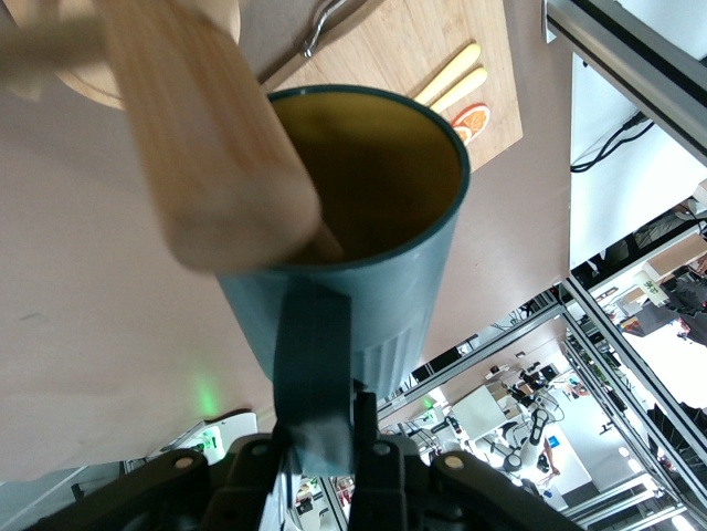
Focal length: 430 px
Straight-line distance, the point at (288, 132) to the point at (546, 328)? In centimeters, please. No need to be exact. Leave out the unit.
245
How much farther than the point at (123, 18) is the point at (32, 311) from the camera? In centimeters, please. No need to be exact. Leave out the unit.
37
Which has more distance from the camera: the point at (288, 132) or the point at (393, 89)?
point at (393, 89)
